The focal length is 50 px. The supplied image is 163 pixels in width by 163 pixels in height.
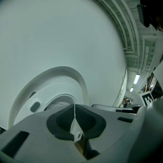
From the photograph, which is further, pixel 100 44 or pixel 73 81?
pixel 100 44

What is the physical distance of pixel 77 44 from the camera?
0.823ft

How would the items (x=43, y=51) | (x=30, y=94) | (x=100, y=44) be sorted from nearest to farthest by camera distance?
(x=30, y=94), (x=43, y=51), (x=100, y=44)

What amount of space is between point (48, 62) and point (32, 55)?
7.7cm

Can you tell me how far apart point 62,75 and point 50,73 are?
0.063 meters

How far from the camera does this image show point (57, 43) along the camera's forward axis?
179 millimetres

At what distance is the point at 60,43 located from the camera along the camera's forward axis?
7.44 inches

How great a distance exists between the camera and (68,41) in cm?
20.8

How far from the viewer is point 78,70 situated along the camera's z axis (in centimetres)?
28.8

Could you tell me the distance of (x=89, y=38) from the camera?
0.983 feet

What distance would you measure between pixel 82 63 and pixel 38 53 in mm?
247

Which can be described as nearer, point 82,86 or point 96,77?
point 82,86

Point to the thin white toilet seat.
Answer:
(74, 119)

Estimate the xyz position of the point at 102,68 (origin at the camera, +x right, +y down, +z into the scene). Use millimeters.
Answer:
(217, -129, 472)

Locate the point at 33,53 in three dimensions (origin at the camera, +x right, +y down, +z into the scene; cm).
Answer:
(-19.0, -11.6, 12.1)

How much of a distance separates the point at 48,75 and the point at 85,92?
0.234 meters

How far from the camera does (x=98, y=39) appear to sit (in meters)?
0.363

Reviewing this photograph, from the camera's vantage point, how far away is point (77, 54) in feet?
0.869
